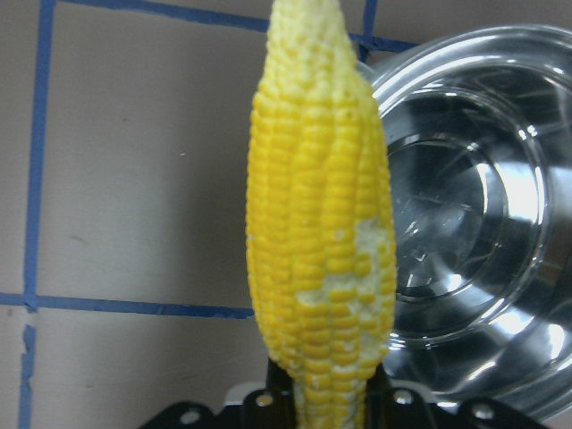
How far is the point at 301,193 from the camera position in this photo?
10.7cm

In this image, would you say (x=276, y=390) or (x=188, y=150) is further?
(x=188, y=150)

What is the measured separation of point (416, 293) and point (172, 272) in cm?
20.5

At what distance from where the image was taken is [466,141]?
0.323 metres

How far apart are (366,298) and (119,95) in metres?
0.282

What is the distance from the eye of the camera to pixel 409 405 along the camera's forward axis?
0.111m

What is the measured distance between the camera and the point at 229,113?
0.335 meters

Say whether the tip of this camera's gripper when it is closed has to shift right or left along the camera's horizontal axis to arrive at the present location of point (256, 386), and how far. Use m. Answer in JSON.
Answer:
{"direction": "left", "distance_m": 0.022}

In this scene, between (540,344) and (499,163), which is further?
(499,163)

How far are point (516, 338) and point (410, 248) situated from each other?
0.101 meters

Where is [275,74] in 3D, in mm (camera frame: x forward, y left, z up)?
(108, 3, 37)

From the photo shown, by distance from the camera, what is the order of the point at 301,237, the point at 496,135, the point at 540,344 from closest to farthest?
the point at 301,237, the point at 540,344, the point at 496,135

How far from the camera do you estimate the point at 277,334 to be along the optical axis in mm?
122

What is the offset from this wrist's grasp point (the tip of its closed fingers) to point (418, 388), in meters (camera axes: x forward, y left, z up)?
(-0.045, -0.024, 0.009)

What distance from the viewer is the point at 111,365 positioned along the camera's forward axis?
0.355 metres

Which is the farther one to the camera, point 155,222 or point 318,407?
point 155,222

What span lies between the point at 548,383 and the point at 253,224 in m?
0.256

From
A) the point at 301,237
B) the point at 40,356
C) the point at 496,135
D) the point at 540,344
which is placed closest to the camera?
the point at 301,237

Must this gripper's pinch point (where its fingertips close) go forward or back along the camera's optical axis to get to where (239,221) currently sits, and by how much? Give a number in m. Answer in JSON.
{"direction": "forward", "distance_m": 0.189}

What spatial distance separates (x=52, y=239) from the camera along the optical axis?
332 mm

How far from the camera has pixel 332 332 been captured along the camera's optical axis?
11.6cm

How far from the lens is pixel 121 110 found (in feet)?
1.063

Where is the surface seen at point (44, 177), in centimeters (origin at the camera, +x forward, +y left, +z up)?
(32.4, 19.1, 3.0)

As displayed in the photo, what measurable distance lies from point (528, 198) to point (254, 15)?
10.27 inches

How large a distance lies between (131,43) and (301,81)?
0.869ft

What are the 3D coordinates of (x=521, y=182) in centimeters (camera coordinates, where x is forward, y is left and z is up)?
(32.6, -18.4, 2.6)

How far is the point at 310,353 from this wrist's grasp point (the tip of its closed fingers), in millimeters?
46
